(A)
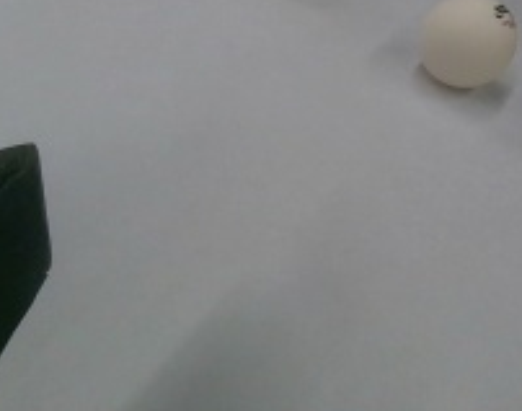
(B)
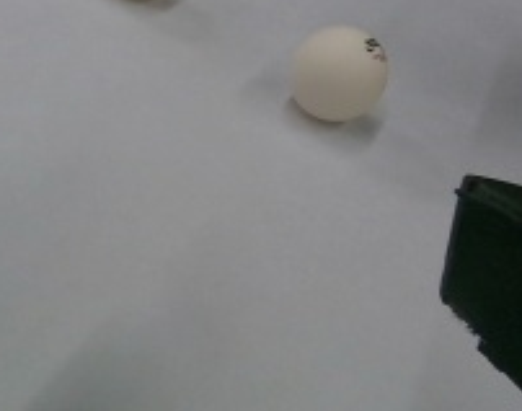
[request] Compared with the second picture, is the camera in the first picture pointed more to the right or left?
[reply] left
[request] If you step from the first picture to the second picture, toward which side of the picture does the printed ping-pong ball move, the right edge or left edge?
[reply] left edge
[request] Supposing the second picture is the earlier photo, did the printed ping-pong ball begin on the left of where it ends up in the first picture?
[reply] yes
